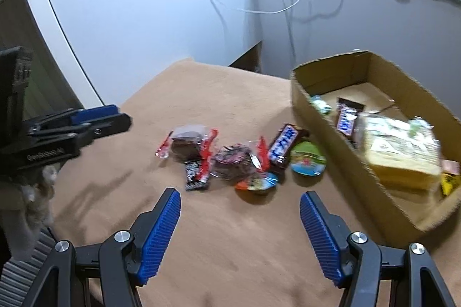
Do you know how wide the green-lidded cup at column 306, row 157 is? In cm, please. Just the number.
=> 4.2
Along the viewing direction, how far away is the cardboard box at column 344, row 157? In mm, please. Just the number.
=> 209
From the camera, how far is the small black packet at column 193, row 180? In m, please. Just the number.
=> 0.257
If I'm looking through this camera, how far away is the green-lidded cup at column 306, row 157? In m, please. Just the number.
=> 0.240
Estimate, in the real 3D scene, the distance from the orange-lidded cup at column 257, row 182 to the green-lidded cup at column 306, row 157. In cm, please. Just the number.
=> 6.3
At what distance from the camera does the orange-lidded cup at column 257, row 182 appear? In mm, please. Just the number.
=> 229
